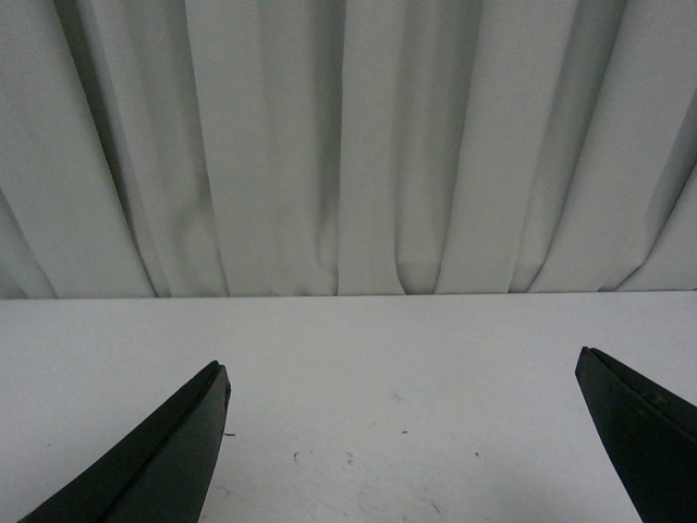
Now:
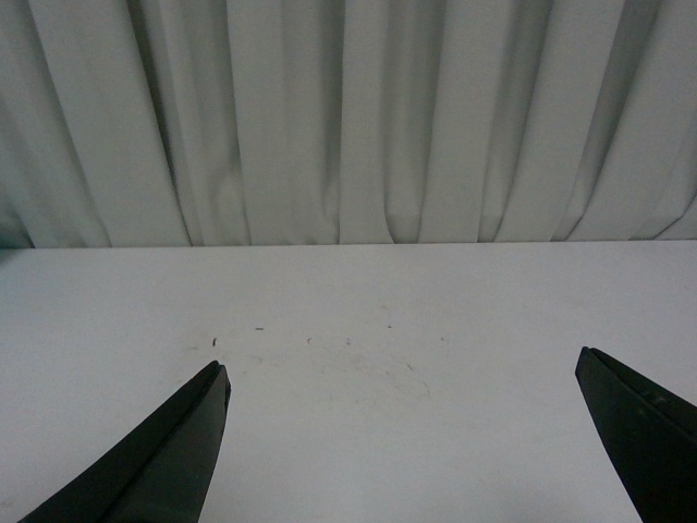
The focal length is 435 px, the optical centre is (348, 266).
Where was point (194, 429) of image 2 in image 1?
on the gripper
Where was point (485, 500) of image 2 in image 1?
[484, 500]
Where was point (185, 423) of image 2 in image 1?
on the gripper
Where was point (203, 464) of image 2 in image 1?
on the gripper
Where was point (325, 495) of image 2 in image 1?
[324, 495]
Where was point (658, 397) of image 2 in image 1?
on the gripper
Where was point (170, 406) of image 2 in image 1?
on the gripper
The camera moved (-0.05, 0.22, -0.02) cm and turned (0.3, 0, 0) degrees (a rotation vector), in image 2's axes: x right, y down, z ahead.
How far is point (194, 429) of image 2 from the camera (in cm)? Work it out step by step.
Same point in image 1: it moves with the camera, so can't triangulate
Depth by eye ≈ 8.2 cm
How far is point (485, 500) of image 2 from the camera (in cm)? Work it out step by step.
Same point in image 1: (484, 500)
Lens distortion: small
Corrected for the turn = (484, 500) rotated by (-0.3, 0, 0) degrees = (484, 503)
Disparity in y = 503 - 500 = 3 px, too small to triangulate
Depth by eye ≈ 33.9 cm
